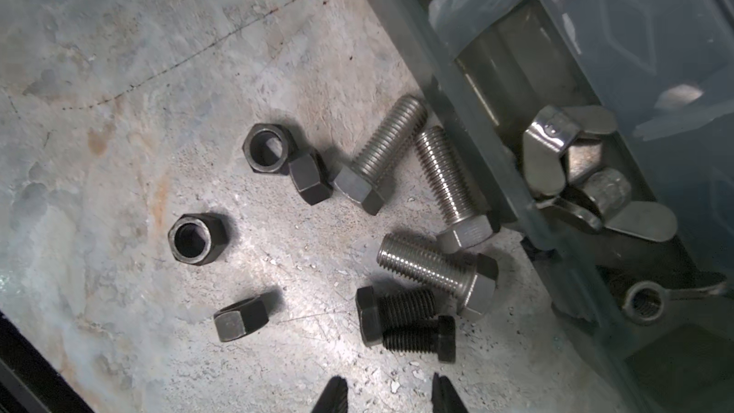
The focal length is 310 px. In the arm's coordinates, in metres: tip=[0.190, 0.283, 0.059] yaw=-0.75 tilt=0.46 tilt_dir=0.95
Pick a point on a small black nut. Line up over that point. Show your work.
Small black nut: pixel (241, 317)
Spot straight below the gripper: (387, 338)
Error right in the picture ≈ -0.061 m
Error up in the picture ≈ 0.010 m
Picture right, in the arm's axes = (cos(yaw), sin(yaw)) = (cos(-0.75), sin(-0.75)) = (0.732, -0.682)
Picture up, in the arm's axes = (-sin(yaw), cos(yaw)) = (0.682, 0.732)
Move = error right × picture right + error up × picture up = -0.061 × (0.732, -0.682) + 0.010 × (0.682, 0.732) = (-0.038, 0.049) m
New position = tip + move = (0.190, 0.283) + (-0.038, 0.049) = (0.152, 0.332) m
Length of the move = √((-0.038)² + 0.049²) = 0.062 m
Lined up before the move (within 0.02 m)? 0.062 ≥ 0.02, so no
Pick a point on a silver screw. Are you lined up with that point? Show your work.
Silver screw: pixel (471, 229)
Spot straight below the gripper: (387, 338)
Error right in the picture ≈ 0.033 m
Error up in the picture ≈ 0.045 m
Picture right, in the arm's axes = (cos(yaw), sin(yaw)) = (cos(-0.75), sin(-0.75)) = (0.732, -0.682)
Picture up, in the arm's axes = (-sin(yaw), cos(yaw)) = (0.682, 0.732)
Move = error right × picture right + error up × picture up = 0.033 × (0.732, -0.682) + 0.045 × (0.682, 0.732) = (0.055, 0.010) m
New position = tip + move = (0.190, 0.283) + (0.055, 0.010) = (0.245, 0.293) m
Length of the move = √(0.055² + 0.010²) = 0.056 m
Lined up (within 0.02 m)? 0.056 ≥ 0.02, so no
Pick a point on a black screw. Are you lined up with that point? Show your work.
Black screw: pixel (422, 338)
Spot straight below the gripper: (387, 338)
Error right in the picture ≈ 0.015 m
Error up in the picture ≈ 0.000 m
Picture right, in the arm's axes = (cos(yaw), sin(yaw)) = (cos(-0.75), sin(-0.75)) = (0.732, -0.682)
Picture up, in the arm's axes = (-sin(yaw), cos(yaw)) = (0.682, 0.732)
Move = error right × picture right + error up × picture up = 0.015 × (0.732, -0.682) + 0.000 × (0.682, 0.732) = (0.011, -0.010) m
New position = tip + move = (0.190, 0.283) + (0.011, -0.010) = (0.201, 0.273) m
Length of the move = √(0.011² + (-0.010)²) = 0.015 m
Lined up (within 0.02 m)? 0.015 < 0.02, so yes
